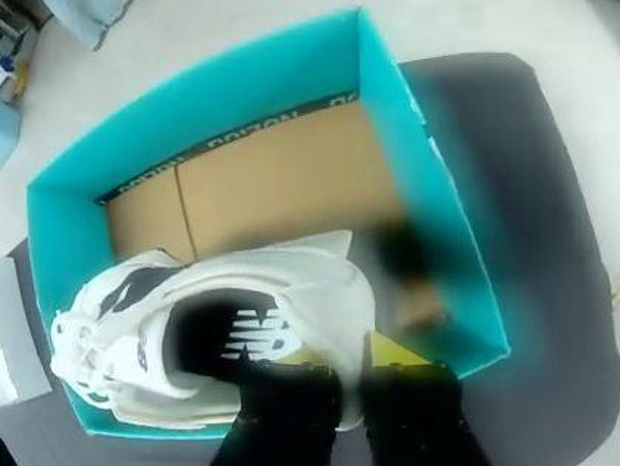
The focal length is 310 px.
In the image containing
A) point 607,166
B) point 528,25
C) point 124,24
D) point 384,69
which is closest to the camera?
point 384,69

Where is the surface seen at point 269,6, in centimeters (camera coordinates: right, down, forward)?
(-9.2, -41.5, 46.2)

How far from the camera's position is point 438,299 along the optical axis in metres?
0.32

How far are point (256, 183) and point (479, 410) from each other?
0.40 metres

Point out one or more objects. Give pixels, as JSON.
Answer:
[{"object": "shoe", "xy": [131, 332]}]

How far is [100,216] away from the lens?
14.83 inches

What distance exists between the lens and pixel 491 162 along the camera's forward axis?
0.32 meters

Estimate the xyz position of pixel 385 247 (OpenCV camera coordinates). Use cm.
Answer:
(8.2, 1.6, 33.2)

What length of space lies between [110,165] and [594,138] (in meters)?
0.66

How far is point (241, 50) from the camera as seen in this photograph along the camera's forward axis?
0.698 ft

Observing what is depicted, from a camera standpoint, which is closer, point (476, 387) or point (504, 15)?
point (476, 387)

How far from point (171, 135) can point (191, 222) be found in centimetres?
11.3

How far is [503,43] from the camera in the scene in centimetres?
33.4

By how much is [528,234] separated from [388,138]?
208mm

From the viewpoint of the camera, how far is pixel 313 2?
0.45 m

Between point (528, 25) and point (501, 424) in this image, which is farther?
point (528, 25)

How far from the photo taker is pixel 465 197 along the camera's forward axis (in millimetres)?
320

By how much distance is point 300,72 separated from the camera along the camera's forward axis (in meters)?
0.27
